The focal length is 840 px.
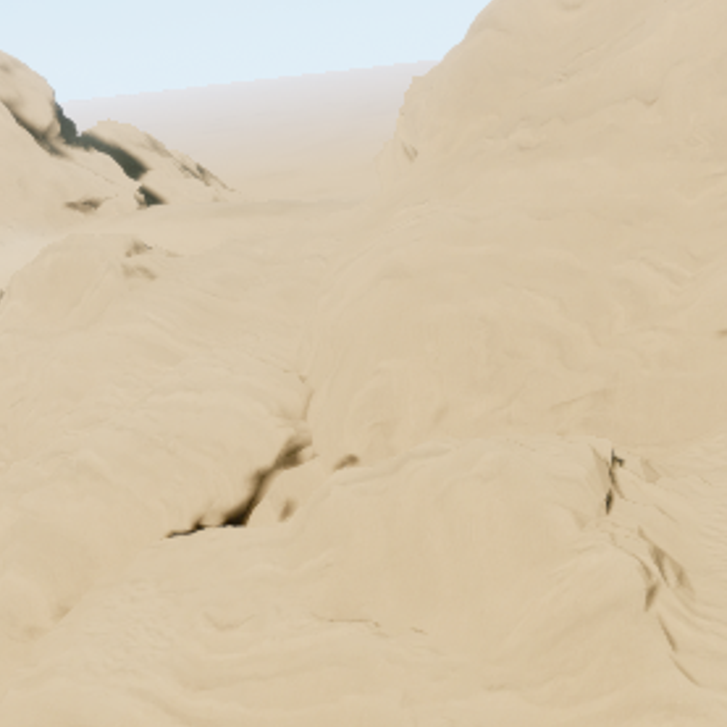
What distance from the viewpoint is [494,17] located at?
2982 centimetres

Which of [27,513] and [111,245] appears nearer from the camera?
[27,513]

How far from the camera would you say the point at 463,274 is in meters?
24.4

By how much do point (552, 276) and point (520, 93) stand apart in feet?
29.4

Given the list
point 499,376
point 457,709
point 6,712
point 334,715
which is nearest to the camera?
point 457,709

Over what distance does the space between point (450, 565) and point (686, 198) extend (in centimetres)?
1338

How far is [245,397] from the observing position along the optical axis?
27.4 metres

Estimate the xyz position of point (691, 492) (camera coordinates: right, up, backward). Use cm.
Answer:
(732, -287, -1828)

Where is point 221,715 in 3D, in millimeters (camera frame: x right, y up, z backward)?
(-3133, -7867, -18606)

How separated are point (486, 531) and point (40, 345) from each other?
2681 cm

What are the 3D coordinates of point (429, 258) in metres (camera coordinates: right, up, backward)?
(2.02, 3.13, -25.33)

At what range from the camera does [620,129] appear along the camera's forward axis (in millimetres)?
25529

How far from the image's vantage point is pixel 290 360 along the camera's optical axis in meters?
31.6

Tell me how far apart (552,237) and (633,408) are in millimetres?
5540

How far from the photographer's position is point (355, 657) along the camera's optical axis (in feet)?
57.2

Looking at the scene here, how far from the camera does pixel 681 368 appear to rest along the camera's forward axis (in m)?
22.2

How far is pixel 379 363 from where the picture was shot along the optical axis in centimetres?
2494

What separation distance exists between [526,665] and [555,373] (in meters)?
9.50

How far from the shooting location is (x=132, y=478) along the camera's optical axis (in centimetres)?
2539

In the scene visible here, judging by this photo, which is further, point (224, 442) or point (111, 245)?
point (111, 245)

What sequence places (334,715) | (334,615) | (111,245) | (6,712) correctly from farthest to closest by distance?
1. (111,245)
2. (6,712)
3. (334,615)
4. (334,715)

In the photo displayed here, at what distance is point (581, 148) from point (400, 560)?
14.6 meters
